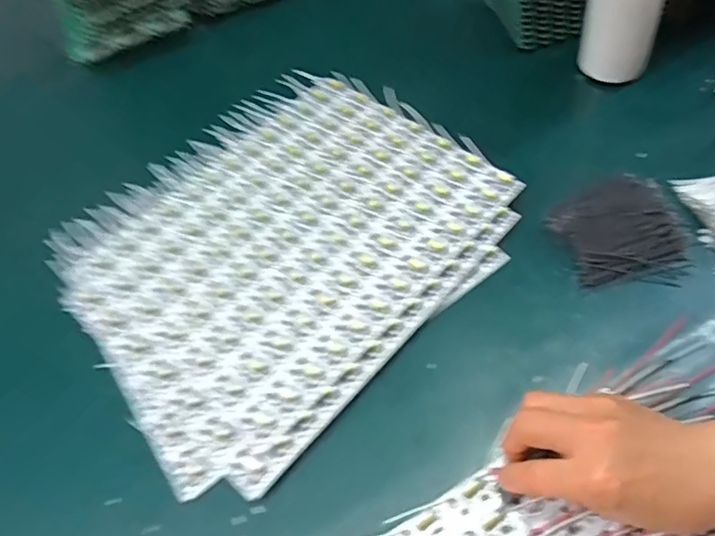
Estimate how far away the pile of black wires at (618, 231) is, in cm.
46.4
